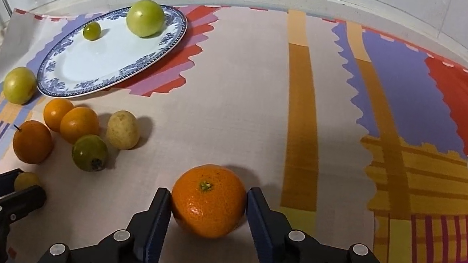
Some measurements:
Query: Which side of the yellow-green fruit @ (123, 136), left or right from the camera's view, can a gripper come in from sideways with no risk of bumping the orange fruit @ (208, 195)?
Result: left
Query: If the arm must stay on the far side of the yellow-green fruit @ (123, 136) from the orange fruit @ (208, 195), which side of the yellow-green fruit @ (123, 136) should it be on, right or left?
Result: left
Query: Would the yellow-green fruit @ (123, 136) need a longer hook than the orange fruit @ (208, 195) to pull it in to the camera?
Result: yes
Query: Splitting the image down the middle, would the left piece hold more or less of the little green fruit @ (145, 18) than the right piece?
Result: more
